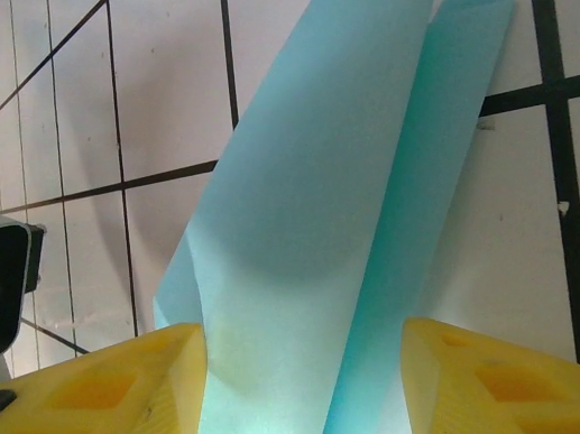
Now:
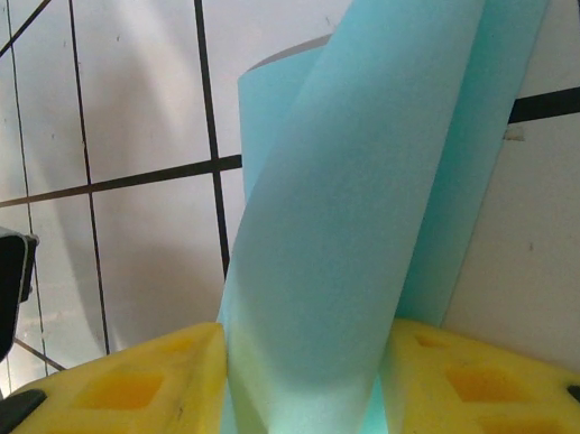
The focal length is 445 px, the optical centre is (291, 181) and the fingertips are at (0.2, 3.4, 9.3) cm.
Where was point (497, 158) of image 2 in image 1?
[471, 145]
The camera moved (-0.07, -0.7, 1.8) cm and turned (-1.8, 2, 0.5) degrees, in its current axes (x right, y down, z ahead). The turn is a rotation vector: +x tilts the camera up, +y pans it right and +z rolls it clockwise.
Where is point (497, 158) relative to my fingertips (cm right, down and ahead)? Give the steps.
Same point in image 1: (471, 145)
Lens distortion: small
Without the rotation = (471, 145) rotated by (1.8, -2, -0.5) degrees = (453, 130)
Disparity in x = 453 − 497 = -44 px
Pixels from centre = 453 − 291 = 162 px
Depth = (focal length × move right − pixels from centre × move ahead) / disparity = (445 × (-0.07) − 162 × 1.8) / (-44) = (-31.15 − 291.6) / (-44) = -322.75 / (-44) = 7.3 cm
Right of the camera = (x − centre x) × depth / focal length = (497 − 291) × 7.3 / 445 = 3.4 cm
Down from the camera = (y − centre y) × depth / focal length = (158 − 181) × 7.3 / 445 = -0.4 cm
Offset = (right, down, depth) − fingertips = (3.4, -0.4, 7.3) − (0.2, 3.4, 9.3) = (3.2, -3.8, -2.0) cm
Is that point where the fingertips would close? no
